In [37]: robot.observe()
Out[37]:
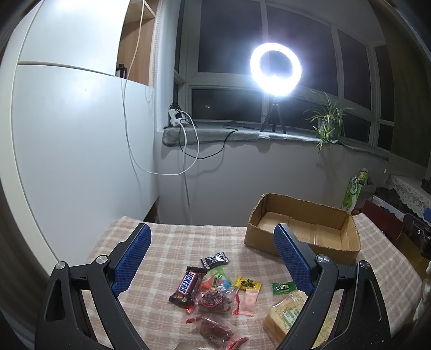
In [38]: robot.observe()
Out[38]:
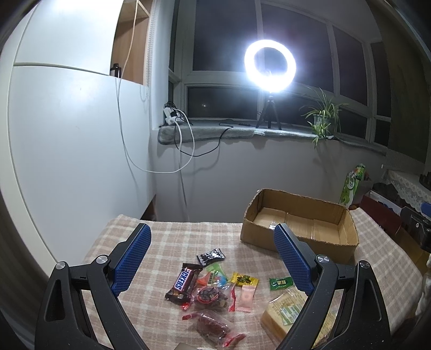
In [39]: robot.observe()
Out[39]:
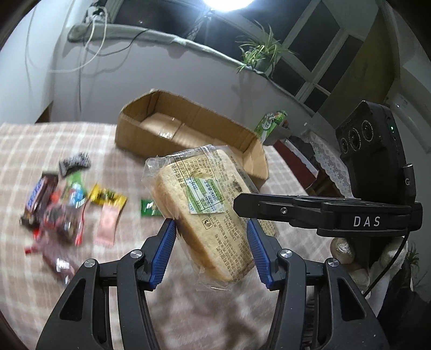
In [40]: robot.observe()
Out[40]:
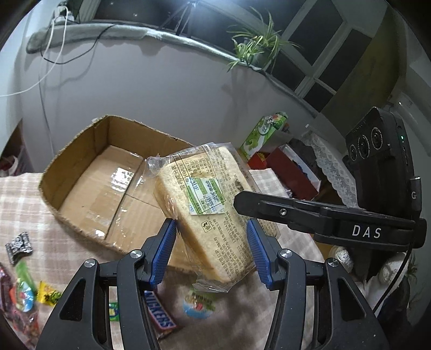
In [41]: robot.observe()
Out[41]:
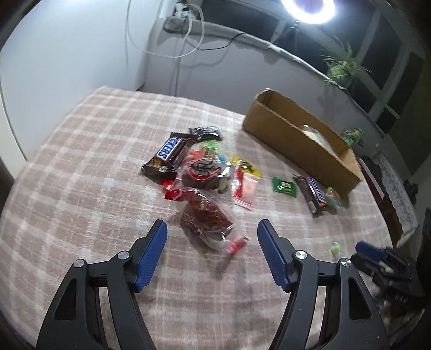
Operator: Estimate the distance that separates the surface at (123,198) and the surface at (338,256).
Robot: about 11.3 inches
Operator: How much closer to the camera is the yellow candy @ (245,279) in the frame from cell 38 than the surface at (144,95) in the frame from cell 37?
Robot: 11.8 inches
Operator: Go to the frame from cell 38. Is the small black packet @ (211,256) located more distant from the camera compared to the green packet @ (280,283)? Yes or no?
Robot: yes
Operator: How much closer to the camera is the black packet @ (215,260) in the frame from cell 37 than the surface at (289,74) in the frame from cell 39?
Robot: 47.9 inches
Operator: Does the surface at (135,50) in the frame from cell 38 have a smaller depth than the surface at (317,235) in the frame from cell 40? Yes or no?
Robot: no
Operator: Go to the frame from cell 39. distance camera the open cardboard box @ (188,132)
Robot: about 13.9 inches
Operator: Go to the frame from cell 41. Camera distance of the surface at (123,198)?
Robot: about 5.7 inches
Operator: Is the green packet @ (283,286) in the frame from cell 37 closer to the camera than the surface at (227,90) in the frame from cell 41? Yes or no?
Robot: yes
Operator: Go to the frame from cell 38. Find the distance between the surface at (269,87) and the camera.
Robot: about 26.4 inches
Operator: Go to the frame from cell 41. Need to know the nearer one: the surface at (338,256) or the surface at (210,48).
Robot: the surface at (338,256)
